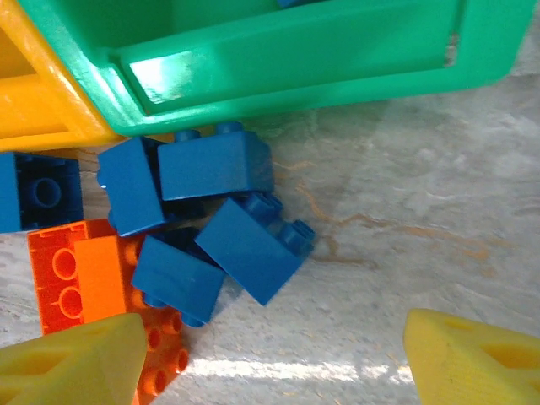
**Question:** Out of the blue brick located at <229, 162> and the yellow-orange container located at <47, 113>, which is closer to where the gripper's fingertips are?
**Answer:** the blue brick

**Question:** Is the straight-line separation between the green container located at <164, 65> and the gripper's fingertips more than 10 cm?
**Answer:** no

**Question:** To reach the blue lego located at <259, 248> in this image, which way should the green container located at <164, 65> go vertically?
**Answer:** down

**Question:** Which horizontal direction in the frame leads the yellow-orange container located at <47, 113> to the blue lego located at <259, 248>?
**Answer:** right

